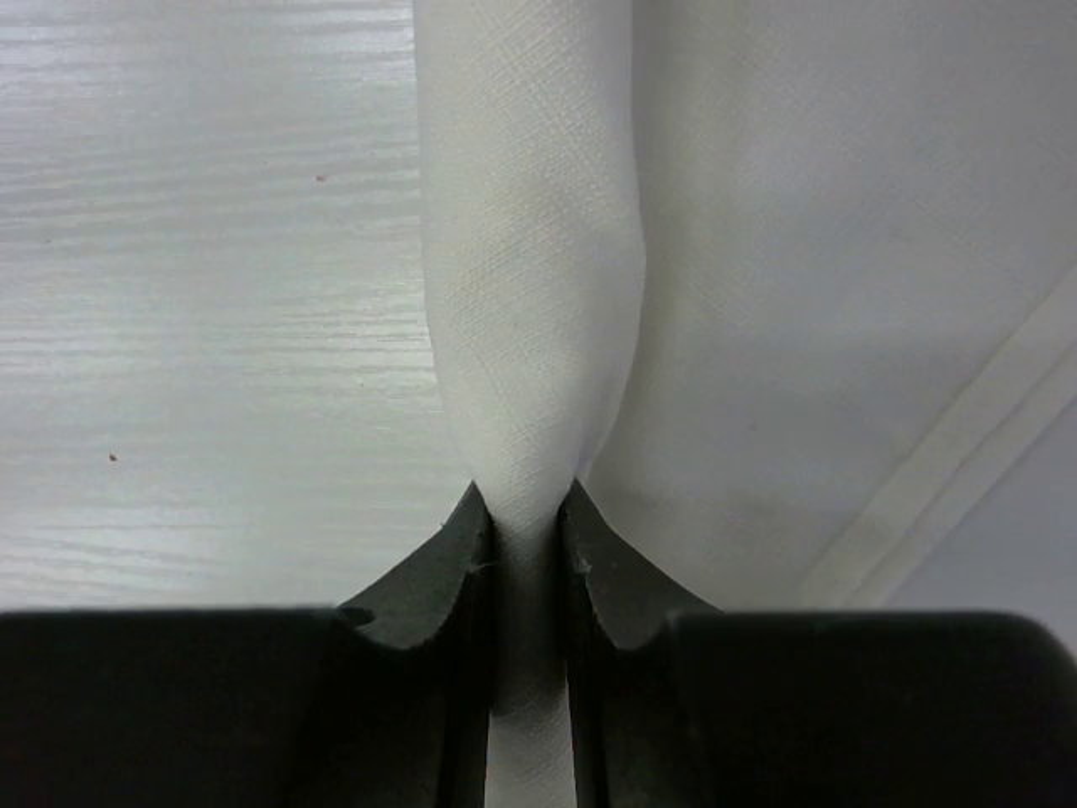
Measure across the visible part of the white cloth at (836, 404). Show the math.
Real span ≈ 12.7 cm
Endpoints: (446, 404), (1066, 404)
Span in pixels = 1066 − 446 = 620 px
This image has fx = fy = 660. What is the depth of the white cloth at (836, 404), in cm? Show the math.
Depth = focal length × real span / span in pixels = 660 × 12.7 / 620 = 13.5 cm
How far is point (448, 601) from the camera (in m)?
0.083
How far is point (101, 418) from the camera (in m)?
0.170
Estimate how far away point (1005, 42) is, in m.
0.118
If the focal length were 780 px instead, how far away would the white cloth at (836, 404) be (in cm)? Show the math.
Depth = focal length × real span / span in pixels = 780 × 12.7 / 620 = 16.0 cm
